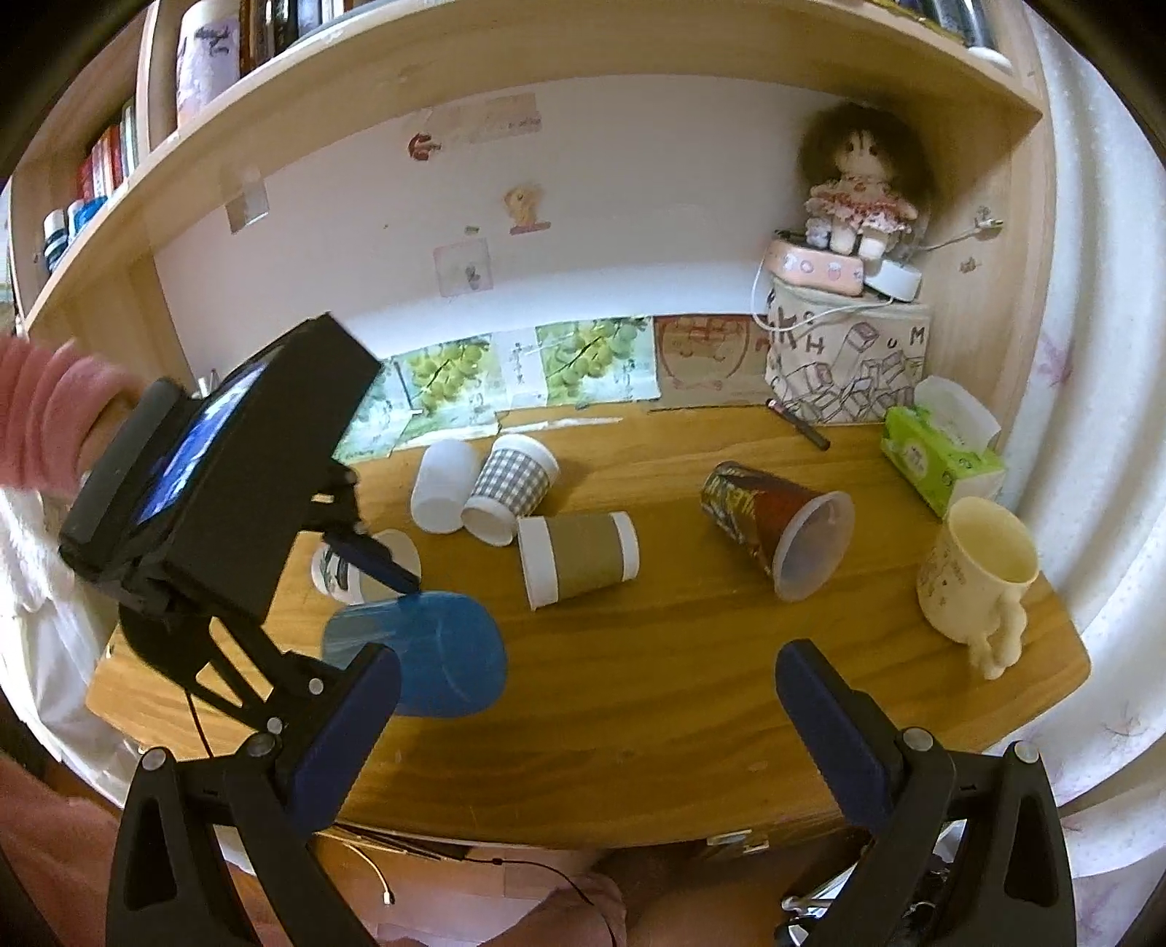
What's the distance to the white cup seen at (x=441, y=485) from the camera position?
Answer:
around 400 millimetres
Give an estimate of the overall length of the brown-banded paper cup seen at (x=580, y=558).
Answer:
around 85 millimetres
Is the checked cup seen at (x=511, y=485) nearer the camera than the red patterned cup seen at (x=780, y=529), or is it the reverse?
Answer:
the red patterned cup
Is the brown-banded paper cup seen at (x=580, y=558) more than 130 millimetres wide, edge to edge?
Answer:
no
